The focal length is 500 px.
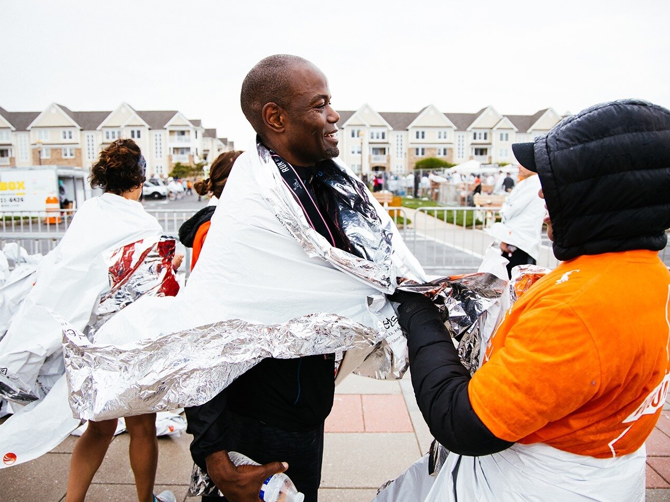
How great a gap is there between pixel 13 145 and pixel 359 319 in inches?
3213

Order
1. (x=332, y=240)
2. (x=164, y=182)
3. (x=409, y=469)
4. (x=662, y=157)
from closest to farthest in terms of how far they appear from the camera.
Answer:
(x=662, y=157) → (x=332, y=240) → (x=409, y=469) → (x=164, y=182)

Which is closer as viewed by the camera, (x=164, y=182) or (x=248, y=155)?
(x=248, y=155)

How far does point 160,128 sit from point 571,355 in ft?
251

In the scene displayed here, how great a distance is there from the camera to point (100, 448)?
7.44 feet

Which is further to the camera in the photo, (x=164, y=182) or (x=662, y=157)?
(x=164, y=182)

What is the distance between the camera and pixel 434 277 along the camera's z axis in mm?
1582

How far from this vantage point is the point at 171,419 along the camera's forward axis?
3.38m

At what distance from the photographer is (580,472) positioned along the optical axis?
115 centimetres

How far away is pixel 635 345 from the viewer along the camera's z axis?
1015mm

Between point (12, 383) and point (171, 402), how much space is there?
4.12 ft

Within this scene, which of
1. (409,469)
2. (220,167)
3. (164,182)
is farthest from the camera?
(164,182)

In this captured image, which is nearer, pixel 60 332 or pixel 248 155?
pixel 248 155

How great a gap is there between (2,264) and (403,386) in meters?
3.37

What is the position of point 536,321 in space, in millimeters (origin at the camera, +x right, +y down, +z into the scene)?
(420, 148, 1034)

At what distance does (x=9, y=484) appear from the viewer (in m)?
2.78

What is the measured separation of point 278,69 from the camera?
1495mm

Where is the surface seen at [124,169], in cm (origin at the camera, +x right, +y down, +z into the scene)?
(-111, -43, 262)

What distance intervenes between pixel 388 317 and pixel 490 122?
75437mm

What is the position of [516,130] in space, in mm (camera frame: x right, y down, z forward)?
(25996, -17175, 70951)

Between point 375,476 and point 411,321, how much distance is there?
183 centimetres

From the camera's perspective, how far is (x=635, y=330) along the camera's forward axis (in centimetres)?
101

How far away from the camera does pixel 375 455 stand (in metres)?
3.07
